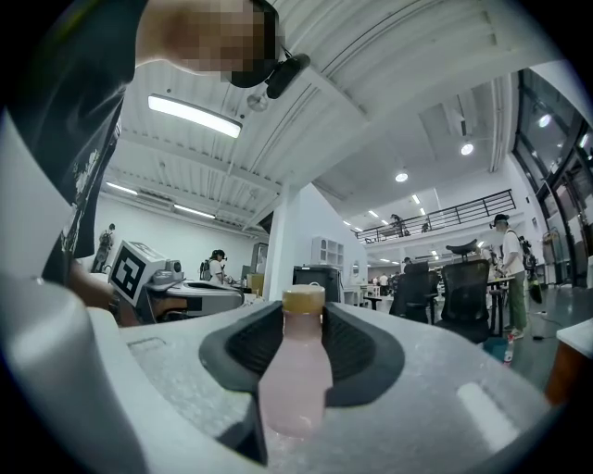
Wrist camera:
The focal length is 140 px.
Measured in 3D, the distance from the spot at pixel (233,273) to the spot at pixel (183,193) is 9.9 feet.
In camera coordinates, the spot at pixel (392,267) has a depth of 21.0 feet.
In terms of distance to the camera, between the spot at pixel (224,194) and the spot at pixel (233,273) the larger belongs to the spot at pixel (233,273).
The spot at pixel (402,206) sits 21.3 feet from the camera.
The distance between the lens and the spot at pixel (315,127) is 4.8 feet.
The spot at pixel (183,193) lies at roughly 9.7 feet from the camera.
